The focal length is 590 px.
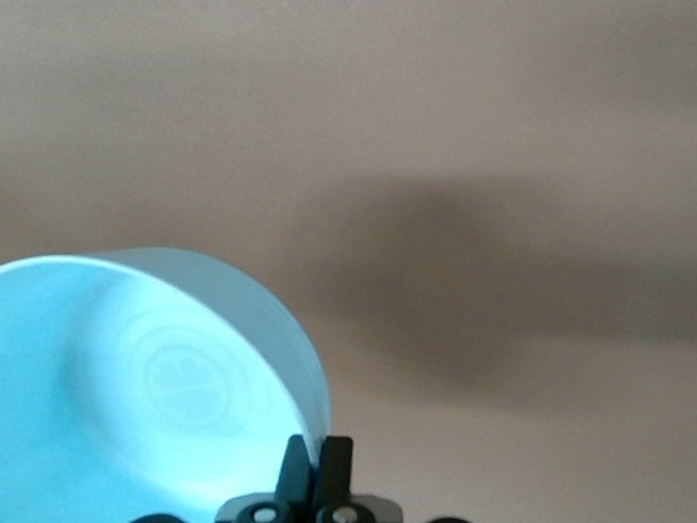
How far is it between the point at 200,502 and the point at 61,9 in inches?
9.31

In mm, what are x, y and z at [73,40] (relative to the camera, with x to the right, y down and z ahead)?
(-134, -108, 289)

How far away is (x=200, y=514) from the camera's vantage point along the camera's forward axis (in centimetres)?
19.9

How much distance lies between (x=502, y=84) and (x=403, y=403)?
0.17 metres

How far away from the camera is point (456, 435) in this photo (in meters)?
0.32

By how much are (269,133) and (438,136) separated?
0.262 ft

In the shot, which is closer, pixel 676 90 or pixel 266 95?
pixel 676 90

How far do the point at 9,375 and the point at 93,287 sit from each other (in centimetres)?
3.6

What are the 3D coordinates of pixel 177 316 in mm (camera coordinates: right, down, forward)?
(-54, 17, 187)

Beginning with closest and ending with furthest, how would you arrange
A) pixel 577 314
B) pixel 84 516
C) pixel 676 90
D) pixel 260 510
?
pixel 260 510 → pixel 84 516 → pixel 676 90 → pixel 577 314

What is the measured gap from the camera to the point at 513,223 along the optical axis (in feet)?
0.84

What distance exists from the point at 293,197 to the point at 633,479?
0.22 meters

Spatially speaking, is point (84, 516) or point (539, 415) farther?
point (539, 415)

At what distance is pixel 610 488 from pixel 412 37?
24.2cm

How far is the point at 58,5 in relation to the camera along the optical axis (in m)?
0.28

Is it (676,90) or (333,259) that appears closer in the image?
(676,90)

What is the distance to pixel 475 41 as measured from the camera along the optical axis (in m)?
0.23

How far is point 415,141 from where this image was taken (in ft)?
0.84

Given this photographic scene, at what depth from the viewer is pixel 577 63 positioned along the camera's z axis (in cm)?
22.3

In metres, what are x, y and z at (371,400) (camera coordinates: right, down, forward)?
(0.013, 0.076, 0.325)

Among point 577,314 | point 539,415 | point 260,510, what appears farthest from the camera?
point 539,415

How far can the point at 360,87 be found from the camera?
0.25 meters

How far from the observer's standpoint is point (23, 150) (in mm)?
329
